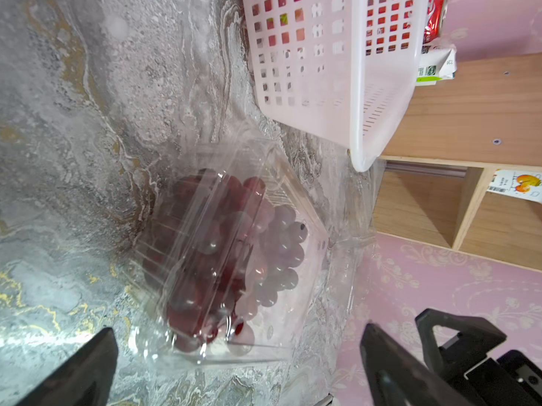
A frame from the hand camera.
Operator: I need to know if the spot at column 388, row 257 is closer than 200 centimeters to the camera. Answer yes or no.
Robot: yes
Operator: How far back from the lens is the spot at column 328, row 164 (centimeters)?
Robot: In this image, the depth of the spot at column 328, row 164 is roughly 44.1 centimeters.
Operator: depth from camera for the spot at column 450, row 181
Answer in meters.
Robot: Relative to the camera, the spot at column 450, row 181 sits at a depth of 0.791 meters.
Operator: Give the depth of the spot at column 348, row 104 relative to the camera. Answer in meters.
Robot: The spot at column 348, row 104 is at a depth of 0.165 meters.
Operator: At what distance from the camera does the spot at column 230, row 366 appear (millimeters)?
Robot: From the lens, the spot at column 230, row 366 is about 284 millimeters away.
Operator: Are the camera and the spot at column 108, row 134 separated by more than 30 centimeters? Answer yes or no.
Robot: no
